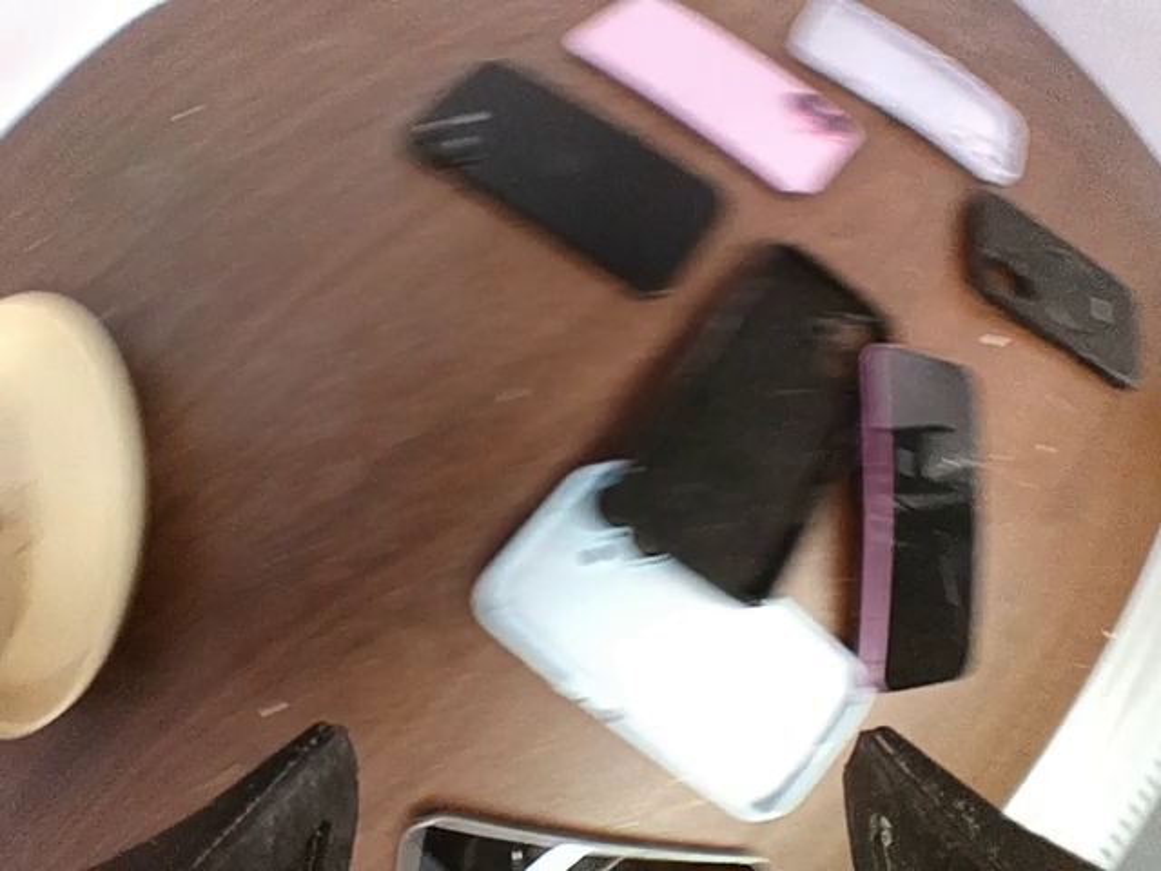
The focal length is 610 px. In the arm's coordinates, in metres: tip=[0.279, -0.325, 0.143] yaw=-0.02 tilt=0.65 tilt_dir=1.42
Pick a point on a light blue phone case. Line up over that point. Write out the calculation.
Light blue phone case: at (672, 663)
Where the gripper would land: (569, 670)
Gap right in the picture ≈ 0.040 m
Gap up in the picture ≈ 0.003 m
Picture right, in the arm's axes = (cos(yaw), sin(yaw)) = (cos(-0.02), sin(-0.02)) = (1.000, -0.020)
Picture up, in the arm's axes = (-sin(yaw), cos(yaw)) = (0.020, 1.000)
Move = gap right · picture right + gap up · picture up = 0.040 · (1.000, -0.020) + 0.003 · (0.020, 1.000) = (0.040, 0.002) m
Goal = tip + move = (0.279, -0.325) + (0.040, 0.002) = (0.319, -0.323) m
Distance to move = √(0.040² + 0.002²) = 0.040 m
Lined up before the move (within 0.02 m)? 0.040 ≥ 0.02, so no
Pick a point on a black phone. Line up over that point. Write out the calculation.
Black phone: at (753, 427)
Where the gripper would land: (569, 670)
Gap right in the picture ≈ 0.074 m
Gap up in the picture ≈ 0.096 m
Picture right, in the arm's axes = (cos(yaw), sin(yaw)) = (cos(-0.02), sin(-0.02)) = (1.000, -0.020)
Picture up, in the arm's axes = (-sin(yaw), cos(yaw)) = (0.020, 1.000)
Move = gap right · picture right + gap up · picture up = 0.074 · (1.000, -0.020) + 0.096 · (0.020, 1.000) = (0.076, 0.095) m
Goal = tip + move = (0.279, -0.325) + (0.076, 0.095) = (0.355, -0.230) m
Distance to move = √(0.076² + 0.095²) = 0.122 m
Lined up before the move (within 0.02 m)? 0.122 ≥ 0.02, so no
